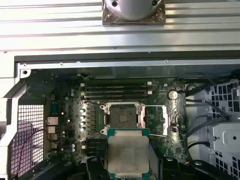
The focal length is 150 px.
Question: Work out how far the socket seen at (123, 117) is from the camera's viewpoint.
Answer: About 13.1 in

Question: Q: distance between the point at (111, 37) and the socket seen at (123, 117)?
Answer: About 7.9 in

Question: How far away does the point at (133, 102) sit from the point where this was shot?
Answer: About 13.3 in

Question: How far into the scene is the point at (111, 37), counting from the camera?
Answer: About 14.7 in

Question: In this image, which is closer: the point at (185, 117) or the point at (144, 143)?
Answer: The point at (144, 143)

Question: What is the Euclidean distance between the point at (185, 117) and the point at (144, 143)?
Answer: About 8.4 in

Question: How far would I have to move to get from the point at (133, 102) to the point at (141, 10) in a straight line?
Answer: About 8.2 in

